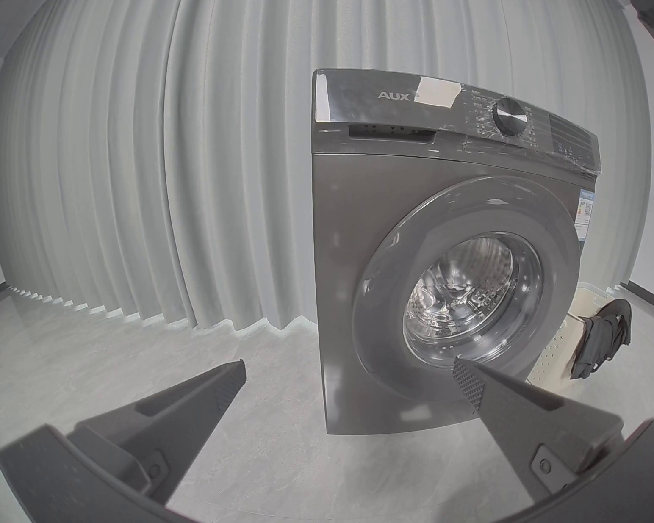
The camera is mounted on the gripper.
What's the camera's distance to the machine @ (447, 208)? I'd say 27 cm.
Which of the two, the surface at (470, 96) or the surface at (406, 391), is further from the camera? I'd go with the surface at (406, 391).
Given the surface at (225, 243) and the surface at (508, 145), return the one closer to the camera. The surface at (508, 145) is nearer.
Give me the range from the camera to the surface at (308, 57). I'd say 60 cm.
Range to the surface at (237, 200)? About 85 cm from the camera.
Checking: how far is the surface at (220, 230) from my camera right now? 85 cm or so.
Let me check the distance from the surface at (220, 230) to the machine @ (447, 208). approx 83 cm
How far apart are the surface at (406, 391) and the surface at (308, 57) in real space, point to point? It comes to 105 cm.
